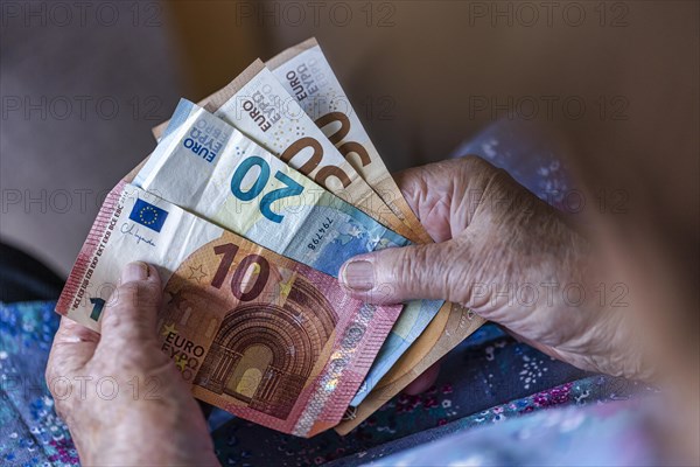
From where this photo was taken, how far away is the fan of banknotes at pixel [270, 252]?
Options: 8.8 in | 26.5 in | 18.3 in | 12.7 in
18.3 in
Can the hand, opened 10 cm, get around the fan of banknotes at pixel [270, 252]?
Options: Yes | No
No
